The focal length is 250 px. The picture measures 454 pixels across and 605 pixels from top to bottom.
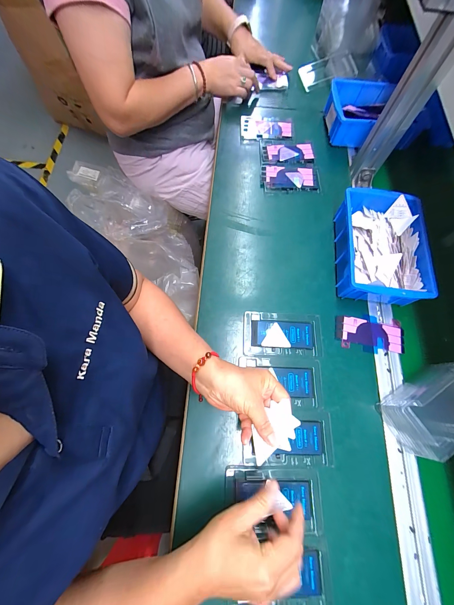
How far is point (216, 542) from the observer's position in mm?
255

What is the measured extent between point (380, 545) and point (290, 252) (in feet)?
1.483

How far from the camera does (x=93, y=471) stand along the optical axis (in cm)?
23.0

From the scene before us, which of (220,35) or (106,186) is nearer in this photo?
(220,35)

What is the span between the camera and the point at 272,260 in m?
0.462

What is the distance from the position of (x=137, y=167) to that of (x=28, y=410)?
2.437ft

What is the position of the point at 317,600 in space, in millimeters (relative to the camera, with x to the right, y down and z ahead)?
(110, 361, 301)

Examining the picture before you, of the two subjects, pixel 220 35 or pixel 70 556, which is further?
pixel 220 35

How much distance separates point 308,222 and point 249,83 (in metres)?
0.386

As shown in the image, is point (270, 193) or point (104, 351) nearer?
point (104, 351)

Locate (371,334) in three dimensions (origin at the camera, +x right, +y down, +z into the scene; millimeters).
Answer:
(244, 54, 420)

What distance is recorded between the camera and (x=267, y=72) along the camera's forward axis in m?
0.646

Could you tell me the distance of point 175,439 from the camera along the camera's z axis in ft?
1.668

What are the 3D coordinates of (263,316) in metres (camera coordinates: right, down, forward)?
(0.062, 0.024, 0.419)

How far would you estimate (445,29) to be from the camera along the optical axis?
0.325 m

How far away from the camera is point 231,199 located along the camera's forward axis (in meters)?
0.506

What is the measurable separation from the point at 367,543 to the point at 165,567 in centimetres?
26.7

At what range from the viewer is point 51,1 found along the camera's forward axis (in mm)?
401

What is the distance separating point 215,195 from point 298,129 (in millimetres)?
259

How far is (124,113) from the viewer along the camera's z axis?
52.5cm

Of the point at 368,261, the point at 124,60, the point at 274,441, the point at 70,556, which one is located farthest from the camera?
the point at 124,60

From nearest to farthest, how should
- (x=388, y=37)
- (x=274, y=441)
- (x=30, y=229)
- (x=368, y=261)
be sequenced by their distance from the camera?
(x=30, y=229)
(x=274, y=441)
(x=368, y=261)
(x=388, y=37)

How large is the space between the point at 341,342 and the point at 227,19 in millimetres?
856
